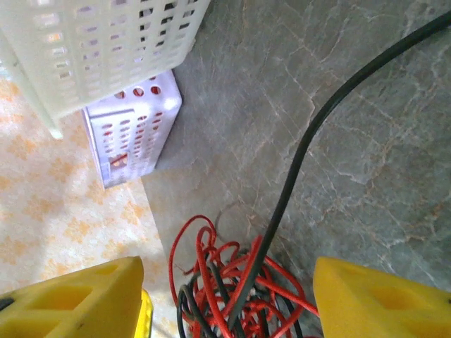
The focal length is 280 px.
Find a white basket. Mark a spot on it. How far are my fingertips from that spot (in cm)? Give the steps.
Where the fingertips would meet: at (229, 270), depth ≈ 9.3 cm
White basket: at (129, 124), depth ≈ 24.2 cm
Forward = object depth − fingertip depth = 24.2 − 9.3 = 14.9 cm
Right of the fingertips ≈ -8.8 cm
Down from the fingertips ≈ -7.2 cm
Straight-line distance = √(forward² + right² + down²) = √(14.9² + (-8.8)² + (-7.2)²) = 18.7 cm
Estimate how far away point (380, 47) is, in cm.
8.7
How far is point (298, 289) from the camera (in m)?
0.158
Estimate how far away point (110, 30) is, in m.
0.125
